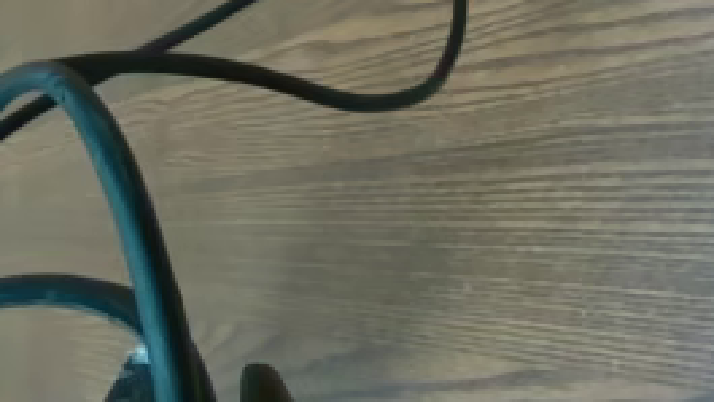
**Question:** I need to know if point <184, 6> is closer than 900 millimeters to the camera. True or false?
**Answer:** true

**Question:** What distance is point <421, 149> from the camera at?
**Answer:** 410 millimeters

**Question:** Point <243, 295> and point <98, 360>: which is further from the camera?
**Answer:** point <98, 360>

